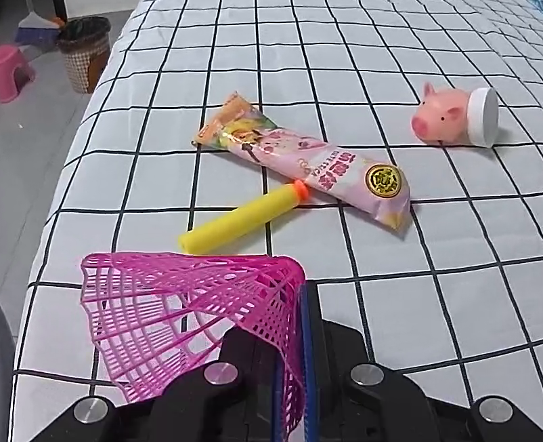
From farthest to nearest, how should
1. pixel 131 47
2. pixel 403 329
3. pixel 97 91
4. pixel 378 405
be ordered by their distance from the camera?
pixel 131 47
pixel 97 91
pixel 403 329
pixel 378 405

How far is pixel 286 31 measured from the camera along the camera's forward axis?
35.3 centimetres

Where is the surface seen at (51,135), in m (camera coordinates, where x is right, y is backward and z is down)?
(-0.859, -1.432, -0.313)

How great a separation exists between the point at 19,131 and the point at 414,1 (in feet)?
5.208

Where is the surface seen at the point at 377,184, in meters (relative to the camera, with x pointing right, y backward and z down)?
(0.052, -0.201, -0.018)

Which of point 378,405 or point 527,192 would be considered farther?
point 527,192

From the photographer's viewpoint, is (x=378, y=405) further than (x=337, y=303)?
No

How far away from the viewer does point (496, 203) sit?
21.7cm

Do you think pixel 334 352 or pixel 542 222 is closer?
pixel 334 352

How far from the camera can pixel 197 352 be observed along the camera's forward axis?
137 millimetres

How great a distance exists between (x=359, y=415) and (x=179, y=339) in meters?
0.081

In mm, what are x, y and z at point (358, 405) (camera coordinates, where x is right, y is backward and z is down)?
(17, -76, 37)

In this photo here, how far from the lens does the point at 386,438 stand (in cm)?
6.4

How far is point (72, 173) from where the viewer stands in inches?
9.15

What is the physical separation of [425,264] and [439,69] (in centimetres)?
20.6

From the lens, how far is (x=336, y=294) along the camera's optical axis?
0.182 m

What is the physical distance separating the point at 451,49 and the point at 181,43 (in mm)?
252

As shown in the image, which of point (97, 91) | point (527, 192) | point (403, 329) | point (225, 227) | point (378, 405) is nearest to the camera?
point (378, 405)

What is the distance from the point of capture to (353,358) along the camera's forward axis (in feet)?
0.290

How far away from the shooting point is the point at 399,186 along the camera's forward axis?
202 millimetres

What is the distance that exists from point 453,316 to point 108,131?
0.754 feet

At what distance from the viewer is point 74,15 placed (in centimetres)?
204.4

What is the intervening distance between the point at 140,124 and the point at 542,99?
326 millimetres
